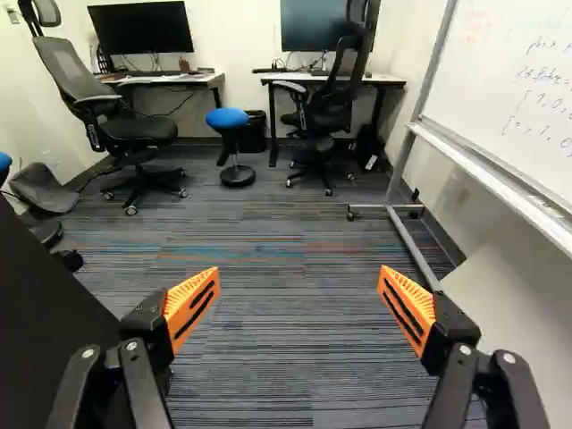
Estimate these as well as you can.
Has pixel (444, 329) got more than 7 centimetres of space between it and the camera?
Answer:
Yep.
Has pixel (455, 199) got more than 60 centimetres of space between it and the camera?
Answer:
Yep.
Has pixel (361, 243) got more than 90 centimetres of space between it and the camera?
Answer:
Yep.
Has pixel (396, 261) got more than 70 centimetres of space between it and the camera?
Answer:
Yep.
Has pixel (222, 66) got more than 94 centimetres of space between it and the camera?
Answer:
Yep.
